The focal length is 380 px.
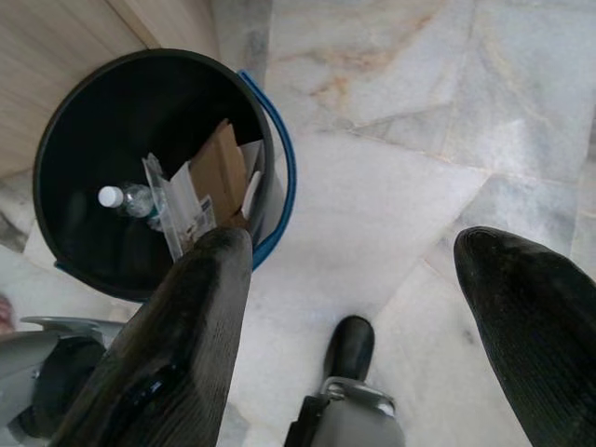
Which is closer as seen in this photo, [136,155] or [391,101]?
[136,155]

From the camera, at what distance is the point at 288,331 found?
0.639m

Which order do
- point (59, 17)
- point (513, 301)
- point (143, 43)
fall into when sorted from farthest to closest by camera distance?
point (143, 43) > point (59, 17) > point (513, 301)

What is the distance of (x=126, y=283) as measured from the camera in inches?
18.20

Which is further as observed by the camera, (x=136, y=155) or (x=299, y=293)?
(x=299, y=293)

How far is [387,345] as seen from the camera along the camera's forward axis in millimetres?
620

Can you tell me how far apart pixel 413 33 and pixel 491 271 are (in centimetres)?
72.3

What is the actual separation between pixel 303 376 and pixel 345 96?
0.497 meters

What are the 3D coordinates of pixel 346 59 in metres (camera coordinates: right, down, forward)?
(0.093, -0.298, 0.696)

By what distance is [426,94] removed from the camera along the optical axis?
26.31 inches

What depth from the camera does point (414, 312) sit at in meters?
0.621

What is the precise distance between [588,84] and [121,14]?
722 mm

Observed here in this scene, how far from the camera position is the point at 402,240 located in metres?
0.638

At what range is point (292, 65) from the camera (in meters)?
0.708

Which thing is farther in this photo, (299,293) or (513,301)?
(299,293)

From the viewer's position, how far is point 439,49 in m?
0.677

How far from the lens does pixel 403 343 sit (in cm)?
61.7

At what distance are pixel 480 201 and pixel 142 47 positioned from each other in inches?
21.81

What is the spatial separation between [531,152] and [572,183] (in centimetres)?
8.2

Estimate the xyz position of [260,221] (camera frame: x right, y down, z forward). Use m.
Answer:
(-0.042, 0.002, 0.427)

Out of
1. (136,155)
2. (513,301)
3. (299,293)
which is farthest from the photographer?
(299,293)

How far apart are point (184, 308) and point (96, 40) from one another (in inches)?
17.49

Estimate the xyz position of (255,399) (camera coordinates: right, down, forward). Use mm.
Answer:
(-69, 301, 630)
